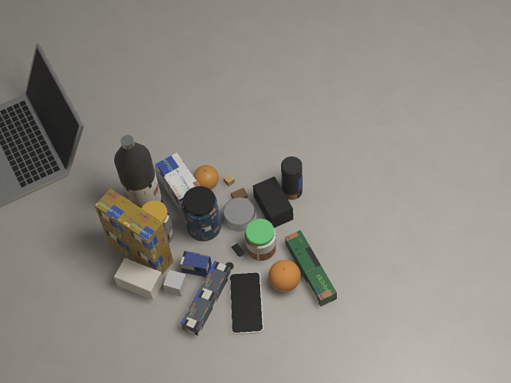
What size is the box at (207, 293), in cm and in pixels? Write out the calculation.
True size ≈ 18.4 cm
Edge pixels: (188, 331), (223, 265)
Size in pixels = √((223 - 188)² + (331 - 265)²) = 75 px
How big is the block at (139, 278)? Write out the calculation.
True size ≈ 11.1 cm
Edge pixels: (117, 270), (159, 287)
Size in pixels = √((159 - 117)² + (287 - 270)²) = 45 px
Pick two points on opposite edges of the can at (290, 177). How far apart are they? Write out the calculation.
True size ≈ 5.0 cm
Edge pixels: (282, 177), (302, 177)
Size in pixels = 302 - 282 = 20 px
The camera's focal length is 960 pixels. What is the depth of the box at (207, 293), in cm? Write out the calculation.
Depth = focal length · true size / size in pixels = 960 · 18.4 / 75 = 235.5 cm
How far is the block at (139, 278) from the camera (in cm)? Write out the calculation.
Depth = focal length · true size / size in pixels = 960 · 11.1 / 45 = 236.8 cm
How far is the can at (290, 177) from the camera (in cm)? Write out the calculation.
Depth = focal length · true size / size in pixels = 960 · 5.0 / 20 = 240.0 cm
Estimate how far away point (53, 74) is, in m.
2.498
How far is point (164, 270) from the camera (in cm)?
238.2
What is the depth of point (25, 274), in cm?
240.9
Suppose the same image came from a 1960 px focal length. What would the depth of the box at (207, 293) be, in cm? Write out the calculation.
Depth = focal length · true size / size in pixels = 1960 · 18.4 / 75 = 480.9 cm
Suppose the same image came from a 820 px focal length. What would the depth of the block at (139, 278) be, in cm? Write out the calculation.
Depth = focal length · true size / size in pixels = 820 · 11.1 / 45 = 202.3 cm
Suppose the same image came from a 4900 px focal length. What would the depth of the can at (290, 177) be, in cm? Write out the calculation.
Depth = focal length · true size / size in pixels = 4900 · 5.0 / 20 = 1225.0 cm
